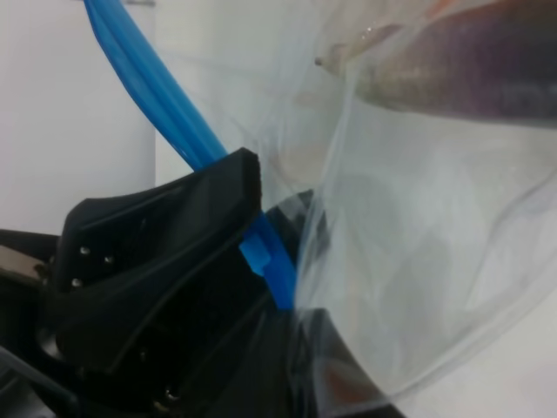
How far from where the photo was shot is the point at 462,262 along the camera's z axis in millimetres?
266

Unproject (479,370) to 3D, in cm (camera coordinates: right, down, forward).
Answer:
(10.1, 8.2, 27.1)

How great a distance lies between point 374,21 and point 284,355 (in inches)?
10.13

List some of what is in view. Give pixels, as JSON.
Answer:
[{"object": "blue strip", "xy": [149, 87]}]

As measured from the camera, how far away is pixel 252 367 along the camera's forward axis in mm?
90

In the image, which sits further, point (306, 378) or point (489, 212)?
point (489, 212)

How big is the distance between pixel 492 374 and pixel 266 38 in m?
0.31

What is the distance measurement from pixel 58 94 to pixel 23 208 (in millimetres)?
190

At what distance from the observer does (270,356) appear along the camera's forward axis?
0.308 ft

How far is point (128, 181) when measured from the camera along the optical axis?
88.6 cm

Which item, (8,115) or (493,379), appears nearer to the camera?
(493,379)

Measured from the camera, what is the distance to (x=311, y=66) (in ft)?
1.25

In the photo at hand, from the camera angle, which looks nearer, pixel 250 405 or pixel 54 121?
pixel 250 405

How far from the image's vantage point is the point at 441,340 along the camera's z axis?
0.925 feet

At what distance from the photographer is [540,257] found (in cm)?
23.0

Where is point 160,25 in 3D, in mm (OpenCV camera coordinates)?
(-160, -246, 713)

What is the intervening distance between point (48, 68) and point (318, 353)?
77.6cm

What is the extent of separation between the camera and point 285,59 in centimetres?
42.1
